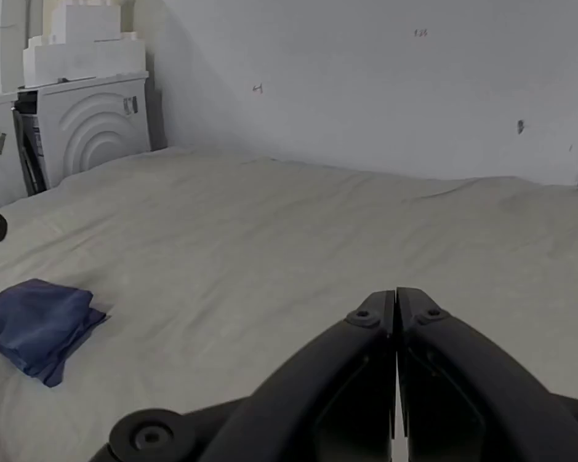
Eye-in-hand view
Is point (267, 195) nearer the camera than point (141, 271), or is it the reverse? point (141, 271)
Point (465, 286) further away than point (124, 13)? no
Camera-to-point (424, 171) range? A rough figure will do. approximately 1.10 m
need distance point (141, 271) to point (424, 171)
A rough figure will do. approximately 0.90 m
